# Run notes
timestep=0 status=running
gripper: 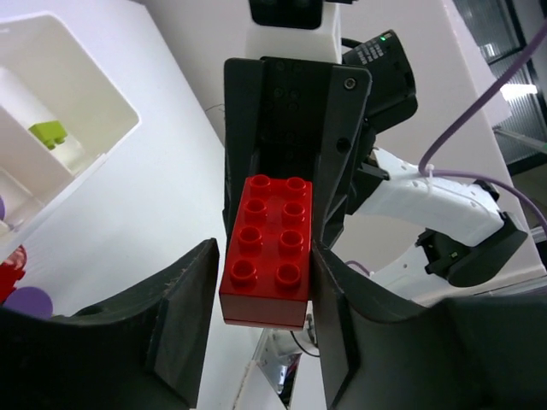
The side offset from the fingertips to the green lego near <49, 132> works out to 239 mm left.
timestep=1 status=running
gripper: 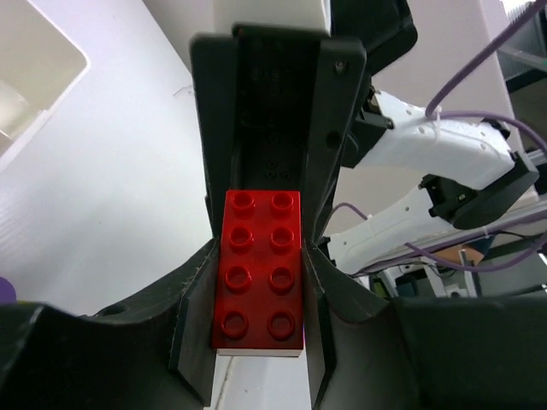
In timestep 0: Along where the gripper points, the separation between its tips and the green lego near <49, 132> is 214 mm.
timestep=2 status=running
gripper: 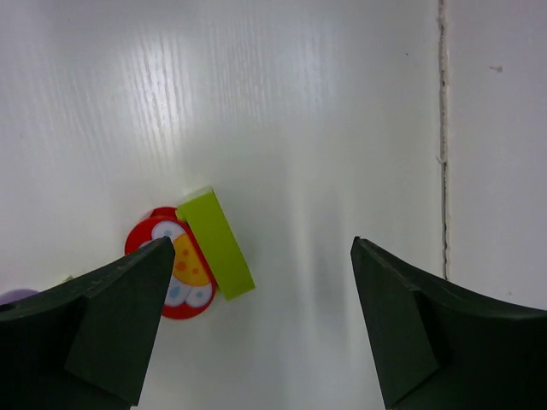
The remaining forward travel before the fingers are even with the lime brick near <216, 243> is 23 mm.
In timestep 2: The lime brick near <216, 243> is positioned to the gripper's left.
